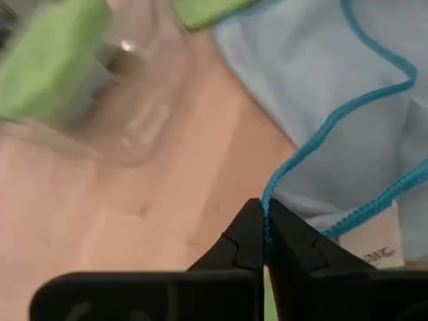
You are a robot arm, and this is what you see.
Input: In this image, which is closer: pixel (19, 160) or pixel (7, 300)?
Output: pixel (7, 300)
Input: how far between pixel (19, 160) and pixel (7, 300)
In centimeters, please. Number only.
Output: 14.3
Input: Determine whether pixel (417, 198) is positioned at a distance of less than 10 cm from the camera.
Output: no
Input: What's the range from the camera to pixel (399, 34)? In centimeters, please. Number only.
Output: 23.2
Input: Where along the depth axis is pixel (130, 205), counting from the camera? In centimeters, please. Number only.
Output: 25.5
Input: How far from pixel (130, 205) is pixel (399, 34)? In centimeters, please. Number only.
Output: 27.4
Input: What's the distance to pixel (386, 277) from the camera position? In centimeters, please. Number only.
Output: 3.3
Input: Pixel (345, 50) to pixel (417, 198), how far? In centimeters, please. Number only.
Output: 14.2
